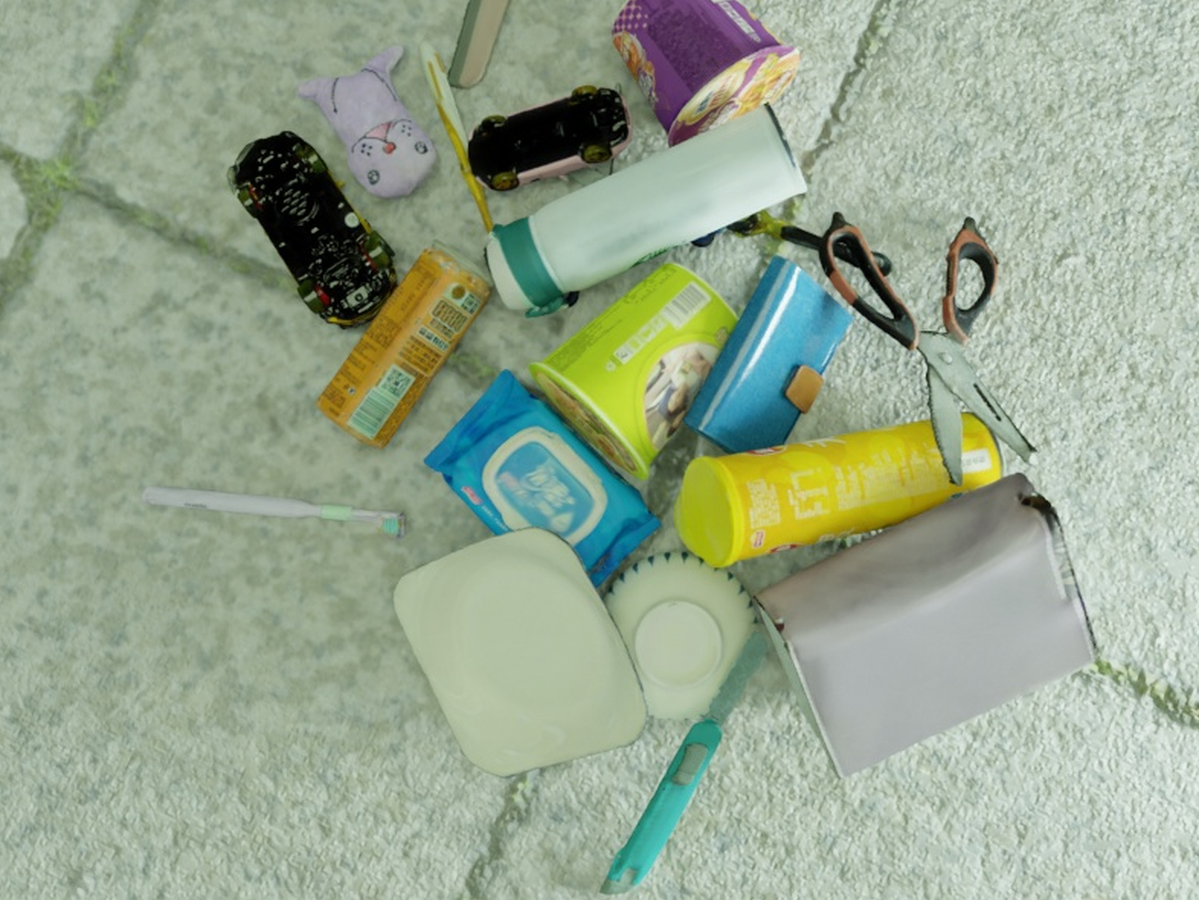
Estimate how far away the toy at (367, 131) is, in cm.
101.5
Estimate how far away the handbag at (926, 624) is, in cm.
92.5
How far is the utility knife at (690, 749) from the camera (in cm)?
94.7
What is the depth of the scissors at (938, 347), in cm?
96.4
